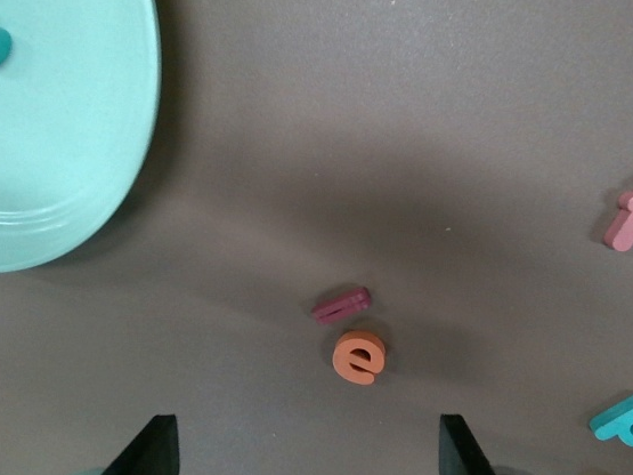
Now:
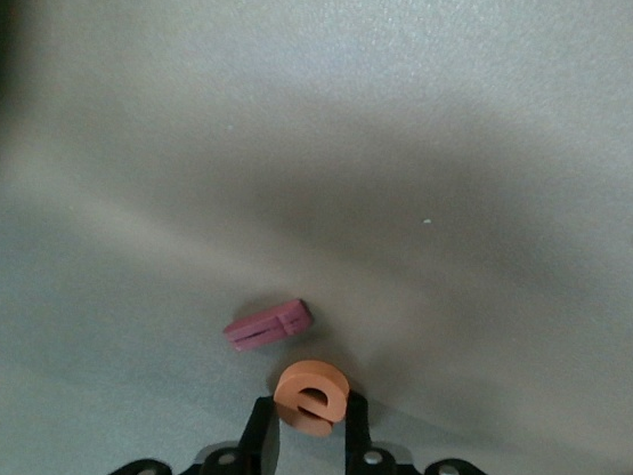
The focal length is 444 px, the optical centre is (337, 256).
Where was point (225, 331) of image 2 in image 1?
[313, 311]
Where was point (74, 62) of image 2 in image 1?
[215, 138]
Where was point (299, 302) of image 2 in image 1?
[363, 288]
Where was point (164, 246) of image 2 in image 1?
[269, 255]
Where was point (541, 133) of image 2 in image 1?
[519, 168]
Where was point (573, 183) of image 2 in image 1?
[543, 199]
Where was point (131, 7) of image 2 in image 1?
[254, 104]
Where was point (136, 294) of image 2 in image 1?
[247, 289]
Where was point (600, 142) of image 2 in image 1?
[558, 172]
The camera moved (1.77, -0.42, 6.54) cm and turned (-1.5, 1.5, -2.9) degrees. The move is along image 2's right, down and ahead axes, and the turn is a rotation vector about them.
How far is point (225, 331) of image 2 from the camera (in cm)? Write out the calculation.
Match in image 1: (313, 311)
Lens distortion: small
Without the rotation = (313, 311) rotated by (1.5, -1.5, 2.9) degrees = (299, 298)
Disparity in x = 299 - 225 = 74 px
Pixels from centre = 299 - 337 = -38 px
Depth = (focal length · move right - pixels from centre · move ahead) / disparity = (444 · 1.77 - (-38) · 6.54) / 74 = (785.88 - (-248.52)) / 74 = 1034.4 / 74 = 14.0 cm
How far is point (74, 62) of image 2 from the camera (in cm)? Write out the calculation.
Match in image 1: (215, 138)
Lens distortion: small
Without the rotation = (215, 138) rotated by (1.5, -1.5, 2.9) degrees = (208, 118)
Disparity in x = 208 - 74 = 134 px
Pixels from centre = 208 - 337 = -129 px
Depth = (focal length · move right - pixels from centre · move ahead) / disparity = (444 · 1.77 - (-129) · 6.54) / 134 = (785.88 - (-843.66)) / 134 = 1629.54 / 134 = 12.2 cm
